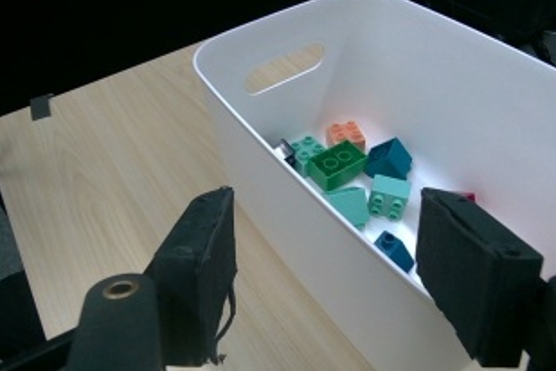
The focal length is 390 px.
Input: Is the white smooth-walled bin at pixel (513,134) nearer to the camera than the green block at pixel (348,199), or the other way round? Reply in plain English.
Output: The green block at pixel (348,199) and the white smooth-walled bin at pixel (513,134) differ in depth, and the closer of them is the white smooth-walled bin.
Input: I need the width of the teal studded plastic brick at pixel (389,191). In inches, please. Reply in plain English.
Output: The width across the teal studded plastic brick at pixel (389,191) works out to 1.1 inches.
